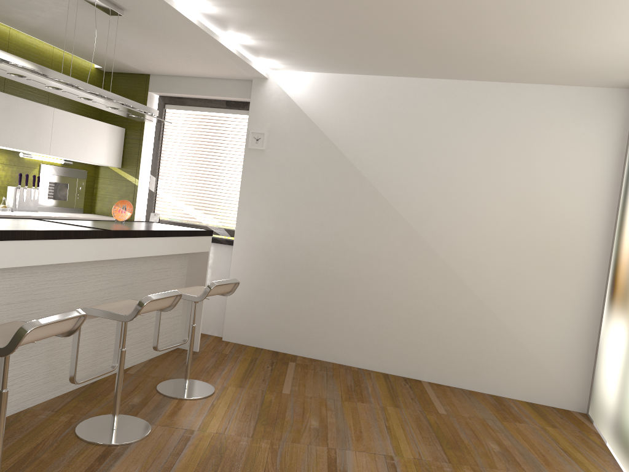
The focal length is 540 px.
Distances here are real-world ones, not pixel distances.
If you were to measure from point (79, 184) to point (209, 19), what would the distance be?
2.69 m

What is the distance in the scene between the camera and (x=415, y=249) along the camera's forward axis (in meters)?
5.02

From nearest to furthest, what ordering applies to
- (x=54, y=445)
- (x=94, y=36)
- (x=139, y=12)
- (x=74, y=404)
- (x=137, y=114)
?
(x=54, y=445), (x=74, y=404), (x=139, y=12), (x=137, y=114), (x=94, y=36)

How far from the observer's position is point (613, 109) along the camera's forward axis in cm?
456

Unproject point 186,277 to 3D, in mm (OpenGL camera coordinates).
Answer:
(-1190, -385, -5063)

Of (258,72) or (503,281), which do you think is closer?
(503,281)

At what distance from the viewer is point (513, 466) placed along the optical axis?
340cm

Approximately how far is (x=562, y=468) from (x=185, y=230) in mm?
3229

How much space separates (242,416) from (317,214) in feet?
7.24

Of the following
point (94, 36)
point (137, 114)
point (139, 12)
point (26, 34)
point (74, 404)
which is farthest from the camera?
point (26, 34)

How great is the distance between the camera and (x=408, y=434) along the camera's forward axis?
370 centimetres

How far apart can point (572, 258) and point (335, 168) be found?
2248 mm

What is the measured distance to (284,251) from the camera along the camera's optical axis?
537cm

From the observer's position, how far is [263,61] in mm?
5107

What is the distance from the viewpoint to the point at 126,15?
13.0 feet

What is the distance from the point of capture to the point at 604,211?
4581mm

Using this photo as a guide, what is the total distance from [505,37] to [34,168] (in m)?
4.34

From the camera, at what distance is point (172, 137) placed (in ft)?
19.8

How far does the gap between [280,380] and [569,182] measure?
296cm

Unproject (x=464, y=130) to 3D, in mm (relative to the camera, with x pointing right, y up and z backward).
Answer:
(1347, 945, -4886)

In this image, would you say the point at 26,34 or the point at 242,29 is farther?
the point at 26,34

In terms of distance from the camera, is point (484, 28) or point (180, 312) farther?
point (180, 312)

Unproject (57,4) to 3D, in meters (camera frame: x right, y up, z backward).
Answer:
(-1.85, 1.66, -3.91)
